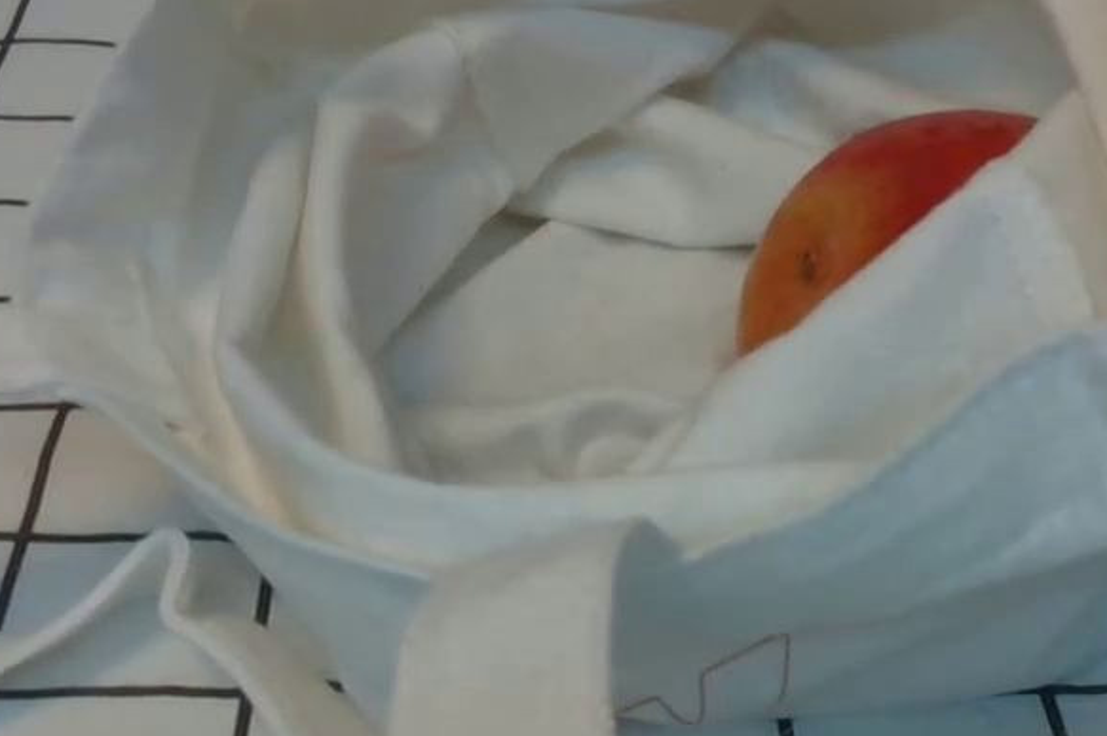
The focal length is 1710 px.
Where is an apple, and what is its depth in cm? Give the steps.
Position in the image: (849, 219)
Edge pixels: (738, 299), (971, 110)
Size in pixels = √((971 - 738)² + (299 - 110)²) = 300 px
True size ≈ 5.5 cm
Depth = focal length × true size / size in pixels = 1710 × 5.5 / 300 = 31.4 cm
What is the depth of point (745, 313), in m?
0.326
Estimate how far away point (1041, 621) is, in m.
0.267
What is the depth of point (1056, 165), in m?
0.256
